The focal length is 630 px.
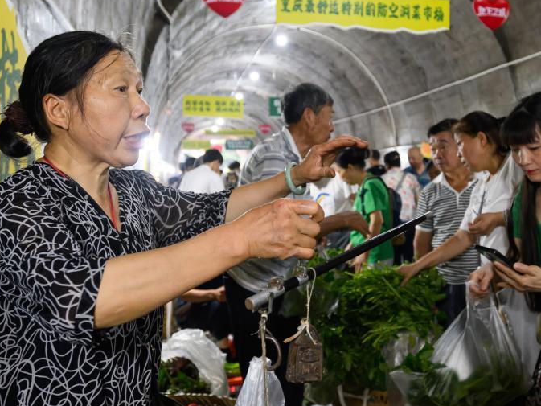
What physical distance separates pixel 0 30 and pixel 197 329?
3451 mm

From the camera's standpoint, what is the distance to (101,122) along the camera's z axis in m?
1.80

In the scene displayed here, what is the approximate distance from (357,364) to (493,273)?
99 cm

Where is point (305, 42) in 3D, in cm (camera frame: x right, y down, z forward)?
(111, -516, 2028)

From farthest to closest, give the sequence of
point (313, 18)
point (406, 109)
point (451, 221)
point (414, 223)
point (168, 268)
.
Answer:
point (406, 109)
point (313, 18)
point (451, 221)
point (414, 223)
point (168, 268)

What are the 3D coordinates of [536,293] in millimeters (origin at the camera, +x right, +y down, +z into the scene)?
(1275, 432, 2969)

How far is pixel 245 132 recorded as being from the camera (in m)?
33.6

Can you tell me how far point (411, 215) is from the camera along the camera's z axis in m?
8.92

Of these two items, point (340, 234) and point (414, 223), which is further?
point (340, 234)

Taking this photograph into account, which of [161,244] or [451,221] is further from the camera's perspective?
[451,221]

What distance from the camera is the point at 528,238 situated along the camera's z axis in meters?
2.92

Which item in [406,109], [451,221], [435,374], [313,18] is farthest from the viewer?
[406,109]

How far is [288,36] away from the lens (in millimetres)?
20135

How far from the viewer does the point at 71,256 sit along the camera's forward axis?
1518 millimetres

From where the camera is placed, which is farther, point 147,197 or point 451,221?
point 451,221

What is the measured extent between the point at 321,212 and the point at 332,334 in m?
2.40

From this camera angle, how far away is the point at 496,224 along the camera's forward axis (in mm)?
3913

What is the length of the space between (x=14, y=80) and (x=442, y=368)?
251cm

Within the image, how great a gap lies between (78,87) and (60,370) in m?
0.76

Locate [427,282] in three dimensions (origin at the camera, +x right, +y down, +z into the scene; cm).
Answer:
(104, 53, 414)

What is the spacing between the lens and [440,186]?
498 centimetres

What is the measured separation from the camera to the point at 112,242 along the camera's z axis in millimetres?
1803

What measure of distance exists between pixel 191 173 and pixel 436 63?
9465 mm
